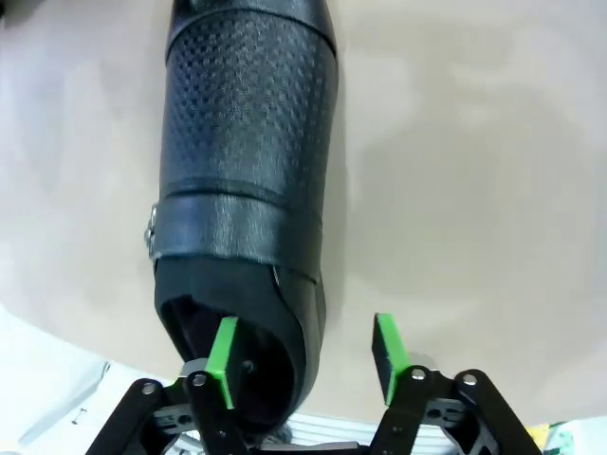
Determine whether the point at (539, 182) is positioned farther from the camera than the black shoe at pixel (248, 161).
Yes.
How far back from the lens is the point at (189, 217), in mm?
121mm.
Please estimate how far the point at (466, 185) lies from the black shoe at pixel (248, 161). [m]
0.118m.
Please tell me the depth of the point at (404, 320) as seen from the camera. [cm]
22.0cm.
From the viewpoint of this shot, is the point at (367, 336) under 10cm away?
No.
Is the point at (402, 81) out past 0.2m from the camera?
No.
